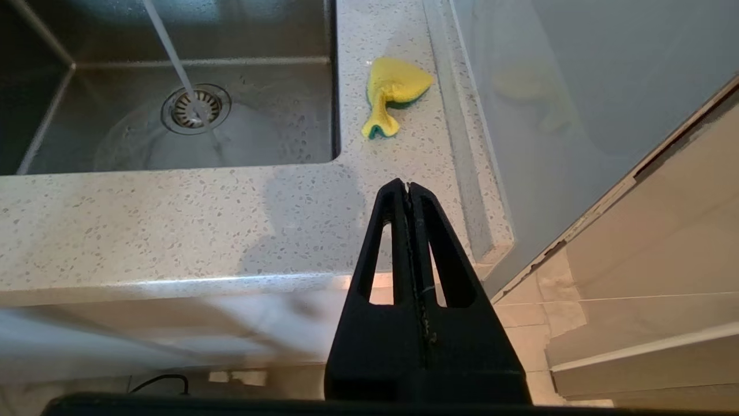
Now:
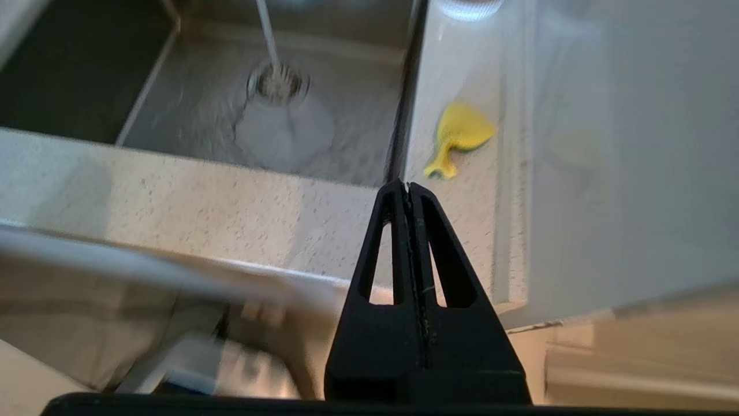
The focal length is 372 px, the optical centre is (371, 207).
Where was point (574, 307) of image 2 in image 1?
[576, 209]
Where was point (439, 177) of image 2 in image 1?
[381, 135]
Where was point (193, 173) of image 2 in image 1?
[79, 192]
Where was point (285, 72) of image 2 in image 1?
[202, 98]
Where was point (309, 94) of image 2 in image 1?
[233, 111]
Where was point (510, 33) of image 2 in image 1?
out of view
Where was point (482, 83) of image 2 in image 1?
[408, 38]
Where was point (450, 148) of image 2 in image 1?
[386, 103]
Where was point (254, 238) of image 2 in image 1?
[167, 251]
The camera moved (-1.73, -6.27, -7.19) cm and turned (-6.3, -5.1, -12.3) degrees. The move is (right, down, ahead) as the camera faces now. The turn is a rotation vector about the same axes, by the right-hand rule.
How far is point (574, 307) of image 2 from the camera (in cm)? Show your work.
Match in image 1: (576, 209)
Lens distortion: small
Corrected for the turn = (576, 209) rotated by (6.3, 5.1, 12.3) degrees = (620, 217)
Disparity in y = 217 - 307 = -90 px
Pixels from centre = 217 - 207 = 10 px
Depth = (focal length * move down - pixels from centre * move ahead) / disparity = (372 * (-6.27) - 10 * (-7.19)) / (-90) = (-2332.44 - (-71.9)) / (-90) = -2260.54 / (-90) = 25.1 cm
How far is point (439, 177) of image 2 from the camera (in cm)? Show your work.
Match in image 1: (381, 135)
Lens distortion: small
Corrected for the turn = (381, 135) rotated by (6.3, 5.1, 12.3) degrees = (435, 99)
Disparity in y = 99 - 177 = -78 px
Pixels from centre = 99 - 207 = -108 px
Depth = (focal length * move down - pixels from centre * move ahead) / disparity = (372 * (-6.27) - (-108) * (-7.19)) / (-78) = (-2332.44 - 776.52) / (-78) = -3108.96 / (-78) = 39.9 cm
